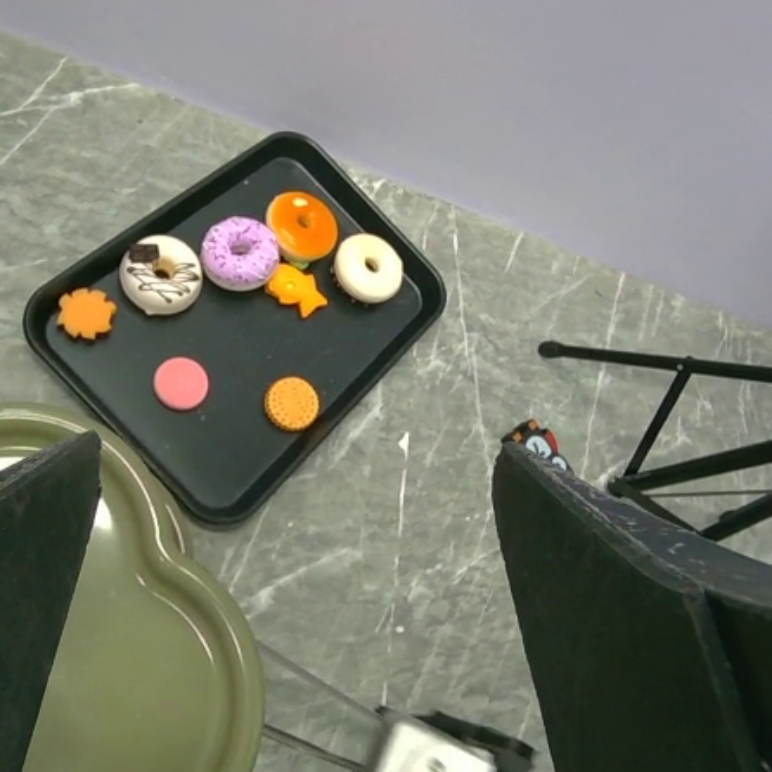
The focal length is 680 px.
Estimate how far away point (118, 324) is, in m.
0.561
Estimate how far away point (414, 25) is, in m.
0.571
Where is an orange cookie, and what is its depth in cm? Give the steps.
Position in the image: (291, 397)
Edge pixels: (265, 403), (319, 403)
Apparent span = 319 - 265 = 54 px
Real span ≈ 4.8 cm
Depth = focal length * real span / apparent span = 680 * 4.8 / 54 = 60.4 cm
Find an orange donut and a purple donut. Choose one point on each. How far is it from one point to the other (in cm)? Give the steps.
Orange donut: pixel (307, 227), depth ≈ 63.1 cm
Purple donut: pixel (241, 255), depth ≈ 59.5 cm
Offset across the image ≈ 6.5 cm
Depth offset = 63.1 - 59.5 = 3.6 cm
Straight-line distance = sqrt(offset across the image^2 + depth offset^2) = sqrt(6.5^2 + 3.6^2) = 7.4 cm
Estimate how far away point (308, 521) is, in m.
0.568
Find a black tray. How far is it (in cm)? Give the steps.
Position in the image: (222, 457)
Edge pixels: (146, 217), (339, 417)
Apparent span = sqrt((339 - 146)^2 + (417 - 217)^2) = 278 px
Real span ≈ 24.0 cm
Depth = focal length * real span / apparent span = 680 * 24.0 / 278 = 58.7 cm
